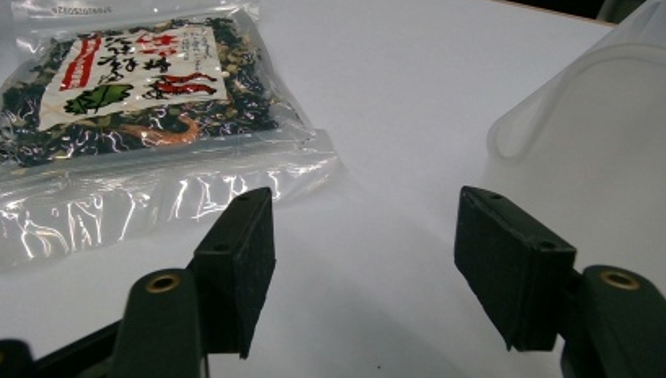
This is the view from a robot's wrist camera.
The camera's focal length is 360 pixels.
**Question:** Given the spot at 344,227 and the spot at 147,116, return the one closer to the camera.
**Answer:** spot at 344,227

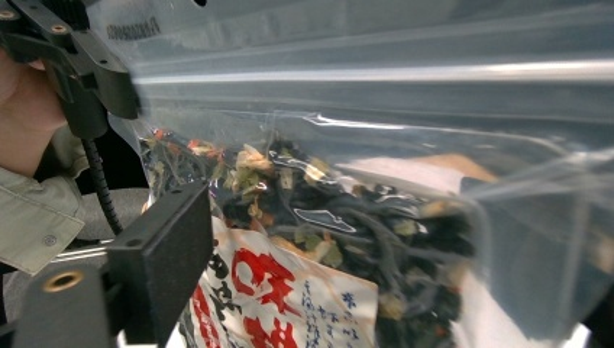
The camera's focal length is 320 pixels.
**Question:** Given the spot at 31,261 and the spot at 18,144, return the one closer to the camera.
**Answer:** spot at 18,144

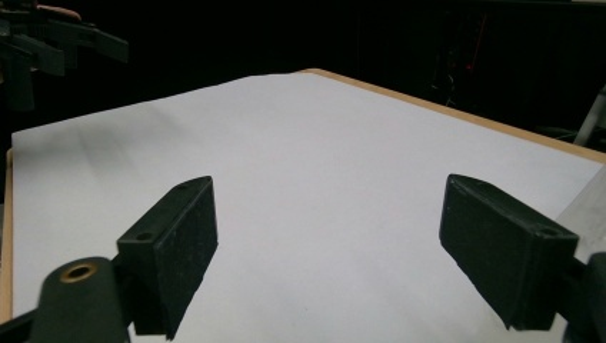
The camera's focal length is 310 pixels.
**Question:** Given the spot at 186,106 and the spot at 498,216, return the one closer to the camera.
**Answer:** spot at 498,216

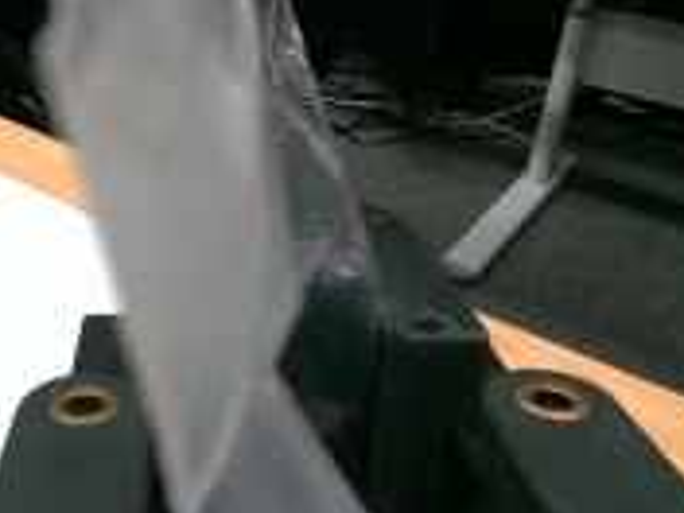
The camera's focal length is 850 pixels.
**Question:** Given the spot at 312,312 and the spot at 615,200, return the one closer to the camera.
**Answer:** spot at 312,312

